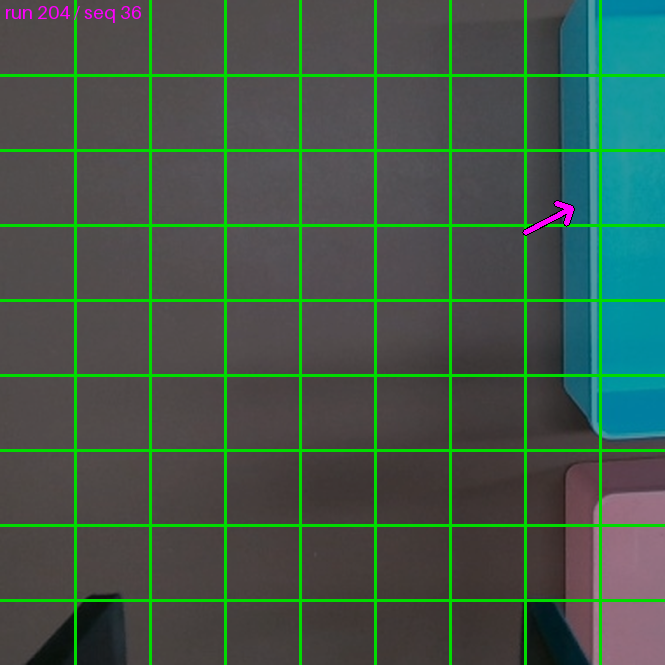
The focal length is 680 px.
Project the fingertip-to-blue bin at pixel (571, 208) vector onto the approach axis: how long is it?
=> 0.360 m.
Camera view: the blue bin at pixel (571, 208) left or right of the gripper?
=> Right.
